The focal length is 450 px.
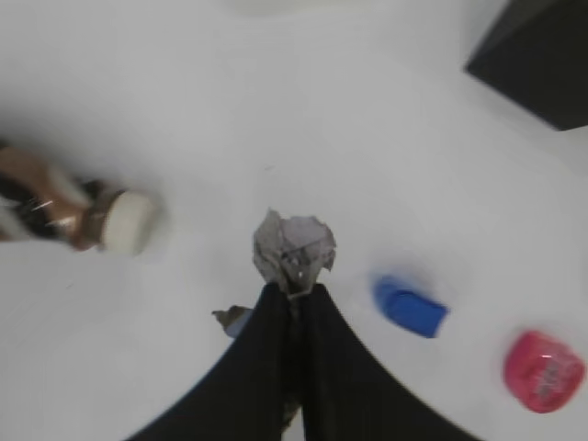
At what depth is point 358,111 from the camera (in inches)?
10.62

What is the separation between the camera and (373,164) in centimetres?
27.1

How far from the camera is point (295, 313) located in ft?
0.353

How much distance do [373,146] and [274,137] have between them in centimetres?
6.0

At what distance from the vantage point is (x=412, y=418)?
6.4 centimetres

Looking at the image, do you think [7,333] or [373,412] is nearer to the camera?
[373,412]

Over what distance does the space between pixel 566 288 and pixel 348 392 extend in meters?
0.255

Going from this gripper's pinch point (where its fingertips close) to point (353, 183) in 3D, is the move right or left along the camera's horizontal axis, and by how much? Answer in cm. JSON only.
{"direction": "right", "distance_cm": 3.6}

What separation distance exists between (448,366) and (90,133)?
256mm

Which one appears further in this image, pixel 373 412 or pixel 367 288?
pixel 367 288

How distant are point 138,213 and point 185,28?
0.368 ft

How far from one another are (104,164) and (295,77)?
4.92 inches

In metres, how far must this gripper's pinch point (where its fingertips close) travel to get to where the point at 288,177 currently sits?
0.155

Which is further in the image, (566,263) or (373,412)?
(566,263)

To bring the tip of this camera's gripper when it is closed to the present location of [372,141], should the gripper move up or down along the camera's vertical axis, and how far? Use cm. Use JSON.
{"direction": "up", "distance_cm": 6.2}

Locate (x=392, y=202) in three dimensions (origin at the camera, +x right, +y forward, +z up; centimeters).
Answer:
(5.8, 27.1, 0.0)

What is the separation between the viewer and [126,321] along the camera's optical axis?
273mm

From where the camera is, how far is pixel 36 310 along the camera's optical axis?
0.894 feet

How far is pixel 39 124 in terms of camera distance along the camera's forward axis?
0.269 metres

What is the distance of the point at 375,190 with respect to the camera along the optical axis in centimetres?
27.1

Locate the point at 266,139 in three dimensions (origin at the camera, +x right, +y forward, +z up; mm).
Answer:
(-17, 270, 38)

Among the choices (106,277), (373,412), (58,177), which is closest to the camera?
(373,412)

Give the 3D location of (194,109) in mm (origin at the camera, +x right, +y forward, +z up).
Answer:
(-60, 269, 55)

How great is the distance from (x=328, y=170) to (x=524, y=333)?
15.2 centimetres

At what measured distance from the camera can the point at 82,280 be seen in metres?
0.272

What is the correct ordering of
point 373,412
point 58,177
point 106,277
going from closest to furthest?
point 373,412, point 58,177, point 106,277

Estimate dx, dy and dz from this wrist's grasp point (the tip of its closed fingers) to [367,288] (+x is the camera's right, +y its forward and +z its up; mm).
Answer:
(45, 151, -26)
